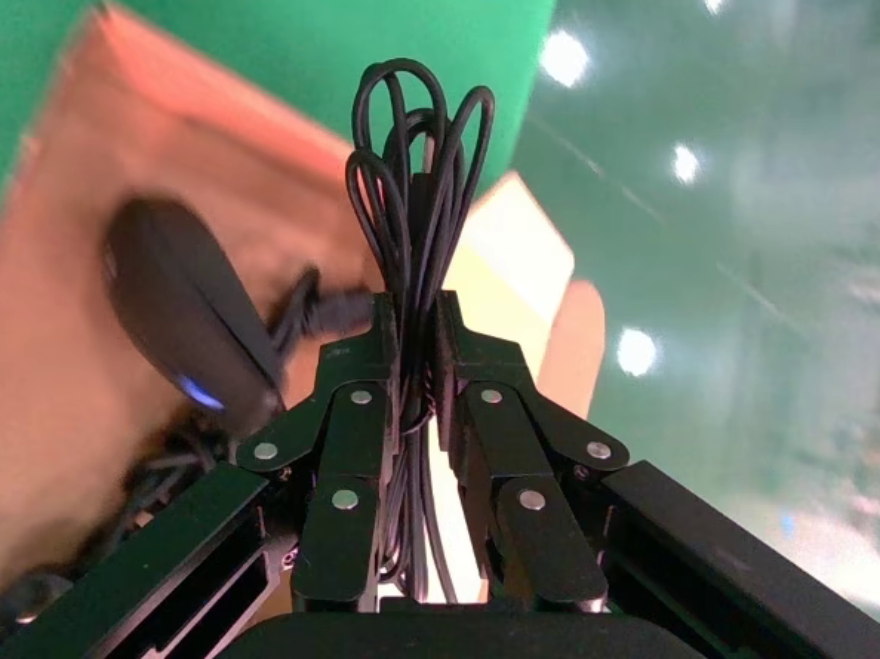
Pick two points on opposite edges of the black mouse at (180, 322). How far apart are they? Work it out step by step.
True span ≈ 4.8 cm
Edge pixels: (137, 347), (244, 286)
Span in pixels = √((244 - 137)² + (347 - 286)²) = 123 px
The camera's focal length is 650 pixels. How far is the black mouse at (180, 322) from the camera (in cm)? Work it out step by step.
Depth = focal length × true span / span in pixels = 650 × 4.8 / 123 = 25.4 cm
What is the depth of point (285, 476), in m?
0.099
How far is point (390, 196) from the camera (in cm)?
14.6
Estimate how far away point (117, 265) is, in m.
0.249
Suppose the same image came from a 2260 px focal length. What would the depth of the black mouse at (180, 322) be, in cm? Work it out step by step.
Depth = focal length × true span / span in pixels = 2260 × 4.8 / 123 = 88.2 cm
